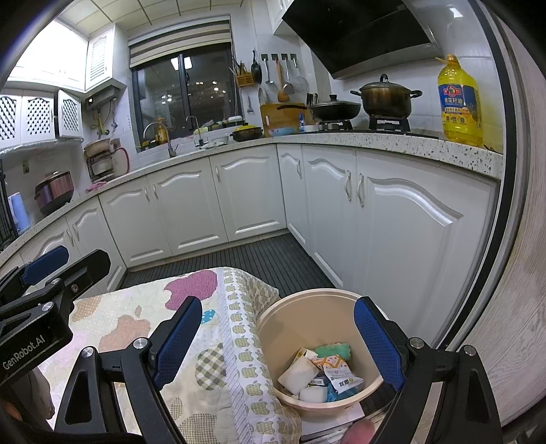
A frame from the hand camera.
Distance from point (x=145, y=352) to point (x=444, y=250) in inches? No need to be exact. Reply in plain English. Around 20 in, point to point.
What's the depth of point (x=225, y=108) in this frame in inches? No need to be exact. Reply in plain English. 66 in from the camera.
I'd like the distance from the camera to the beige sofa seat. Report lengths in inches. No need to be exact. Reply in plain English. I'd need a view that shows the beige sofa seat, and this one doesn't.
